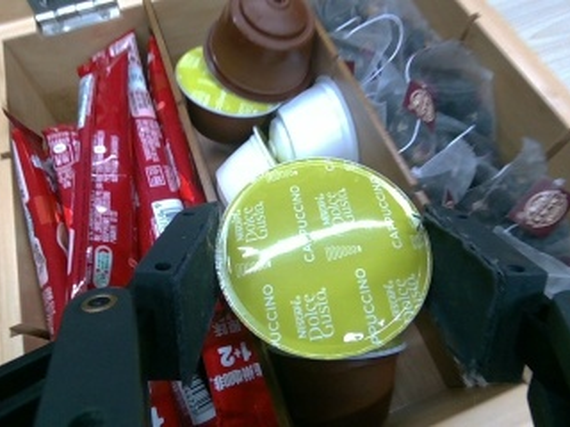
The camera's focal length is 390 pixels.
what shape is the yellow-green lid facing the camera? it's round, like a flat disc.
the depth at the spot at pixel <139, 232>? The camera is separated from the spot at pixel <139, 232> by 14.2cm.
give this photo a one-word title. beverages
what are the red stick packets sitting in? a compartment of a wooden box
